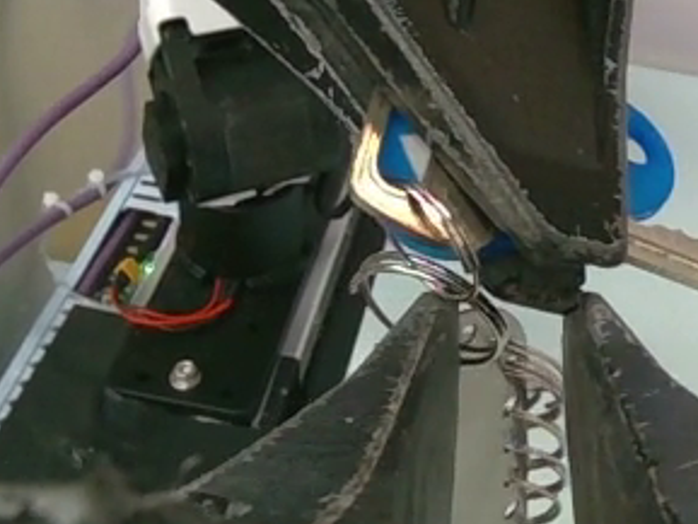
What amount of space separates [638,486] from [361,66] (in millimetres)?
74

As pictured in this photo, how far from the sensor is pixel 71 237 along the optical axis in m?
0.579

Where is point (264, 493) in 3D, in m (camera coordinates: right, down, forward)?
(-0.006, 0.017, 0.080)

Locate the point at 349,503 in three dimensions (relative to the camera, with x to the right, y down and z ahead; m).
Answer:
(0.000, 0.017, 0.077)

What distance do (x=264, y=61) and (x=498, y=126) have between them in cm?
33.9

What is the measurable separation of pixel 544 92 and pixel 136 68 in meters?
0.575

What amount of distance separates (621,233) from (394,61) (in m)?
0.035

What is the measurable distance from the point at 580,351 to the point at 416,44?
4.2 centimetres

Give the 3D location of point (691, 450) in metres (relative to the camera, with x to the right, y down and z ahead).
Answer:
(0.029, 0.016, 0.085)

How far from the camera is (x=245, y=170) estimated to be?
45.4cm

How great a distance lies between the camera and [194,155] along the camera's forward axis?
44.5cm

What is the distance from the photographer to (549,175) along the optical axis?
12.2 cm

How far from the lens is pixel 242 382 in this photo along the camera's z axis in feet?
1.650

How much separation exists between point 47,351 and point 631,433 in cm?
46.2

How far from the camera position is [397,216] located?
0.129 m

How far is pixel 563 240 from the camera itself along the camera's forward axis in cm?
12.0

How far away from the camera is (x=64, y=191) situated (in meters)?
0.603

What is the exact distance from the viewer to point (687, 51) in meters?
0.751
